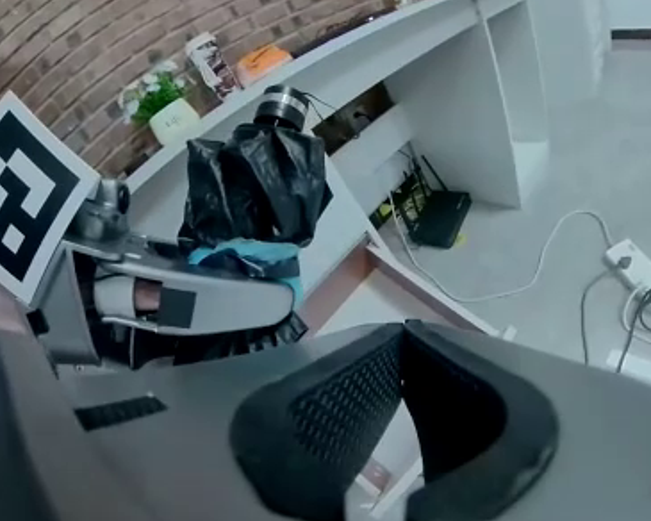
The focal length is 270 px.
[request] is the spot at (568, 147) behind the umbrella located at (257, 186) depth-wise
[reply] yes
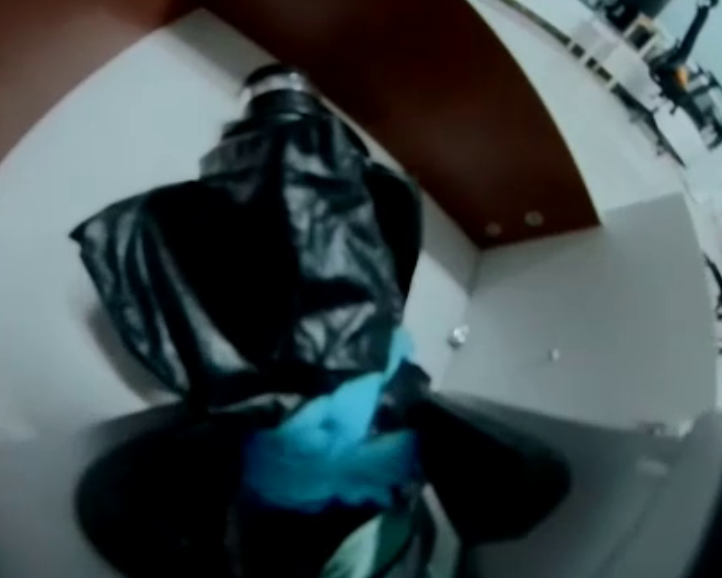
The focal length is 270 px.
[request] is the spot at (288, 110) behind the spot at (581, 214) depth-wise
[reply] no
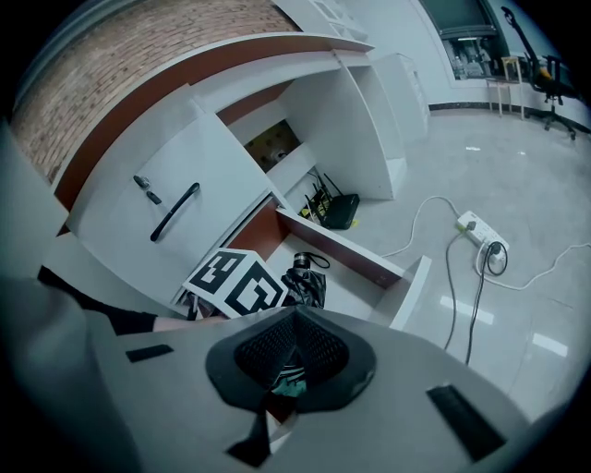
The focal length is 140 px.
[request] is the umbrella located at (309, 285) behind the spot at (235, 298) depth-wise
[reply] yes
